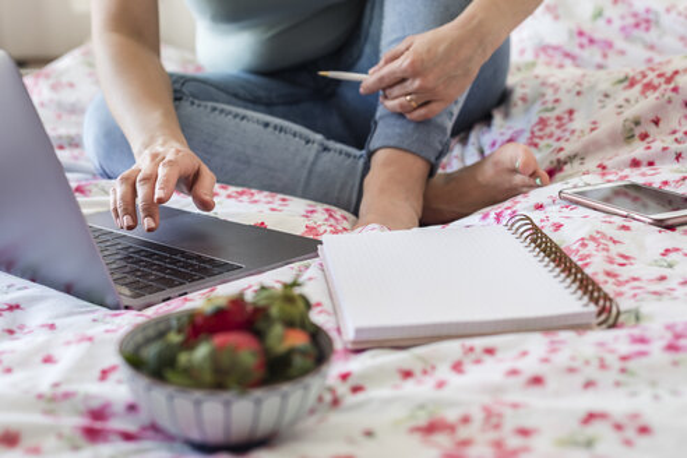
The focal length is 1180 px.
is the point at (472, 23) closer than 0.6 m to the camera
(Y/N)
N.
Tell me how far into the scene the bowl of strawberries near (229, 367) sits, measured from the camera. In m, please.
0.589 m.
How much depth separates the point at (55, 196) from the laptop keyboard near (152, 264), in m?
0.124 m.
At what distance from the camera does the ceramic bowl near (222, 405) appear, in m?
0.591 m.
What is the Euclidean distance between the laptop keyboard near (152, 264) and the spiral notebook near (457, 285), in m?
0.264 m.
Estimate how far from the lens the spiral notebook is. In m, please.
0.793 m.
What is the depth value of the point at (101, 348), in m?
0.754 m.
